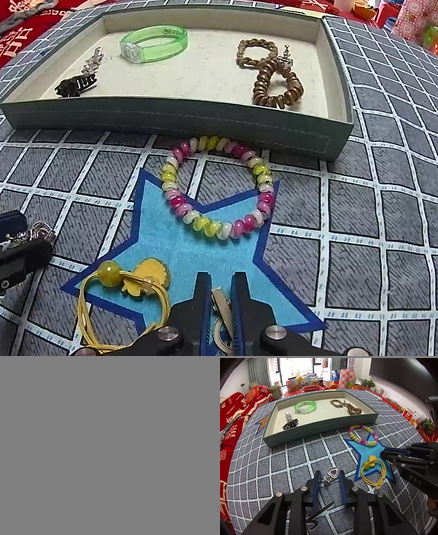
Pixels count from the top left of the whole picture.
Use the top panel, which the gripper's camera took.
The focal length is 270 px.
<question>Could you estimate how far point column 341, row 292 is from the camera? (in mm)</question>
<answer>Looks like 120 mm.</answer>
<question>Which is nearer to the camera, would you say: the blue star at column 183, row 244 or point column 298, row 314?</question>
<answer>Point column 298, row 314 sits closer.</answer>
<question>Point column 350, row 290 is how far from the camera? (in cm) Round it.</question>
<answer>I'd say 12 cm.</answer>
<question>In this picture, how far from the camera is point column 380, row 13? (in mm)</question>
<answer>I'd estimate 1853 mm.</answer>
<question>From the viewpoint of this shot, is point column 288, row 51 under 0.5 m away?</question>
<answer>yes</answer>
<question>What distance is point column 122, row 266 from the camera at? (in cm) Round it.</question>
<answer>Maybe 13 cm.</answer>
